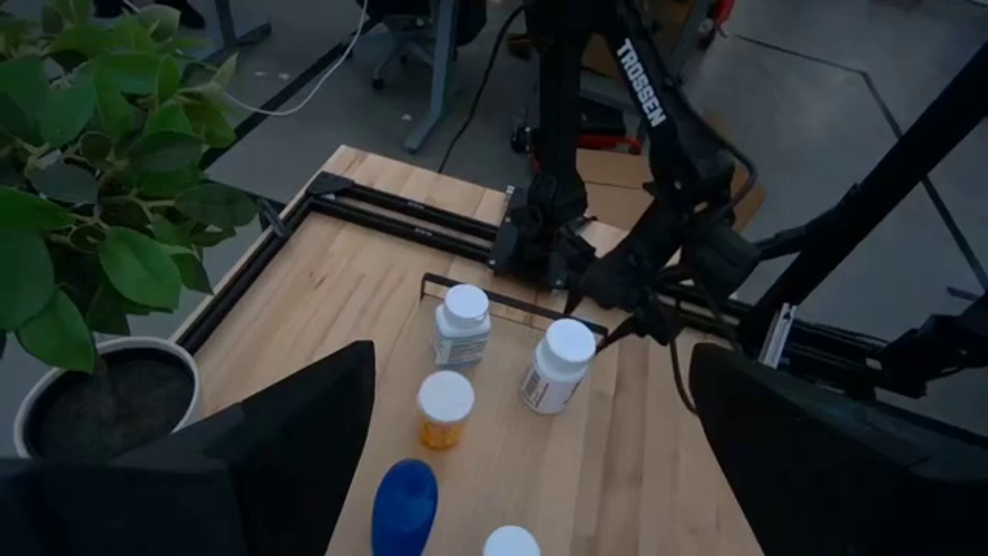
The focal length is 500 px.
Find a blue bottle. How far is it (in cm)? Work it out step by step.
Pixel: (406, 501)
Opposite edges: (374, 507), (436, 507)
Size in the image = 436 - 374 = 62 px
True size ~ 3.9 cm
Distance = focal length * true size / size in the image = 500 * 3.9 / 62 = 31.5 cm
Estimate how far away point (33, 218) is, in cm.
20.5
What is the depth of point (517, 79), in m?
3.276
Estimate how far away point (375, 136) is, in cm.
257.5
